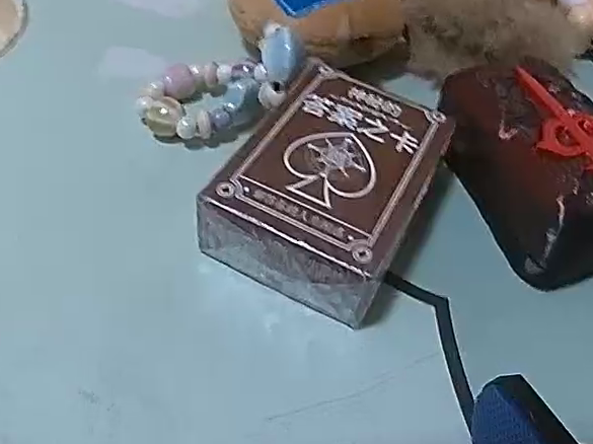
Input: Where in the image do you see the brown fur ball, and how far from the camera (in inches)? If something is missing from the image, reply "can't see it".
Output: (487, 21), 6 inches
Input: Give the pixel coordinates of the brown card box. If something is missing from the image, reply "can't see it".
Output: (319, 183)
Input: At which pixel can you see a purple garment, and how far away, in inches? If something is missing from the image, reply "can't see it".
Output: can't see it
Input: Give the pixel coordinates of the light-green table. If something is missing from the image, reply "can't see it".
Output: (30, 295)
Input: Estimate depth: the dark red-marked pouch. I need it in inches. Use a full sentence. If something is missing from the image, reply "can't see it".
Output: The estimated depth of the dark red-marked pouch from the camera is 5 inches.
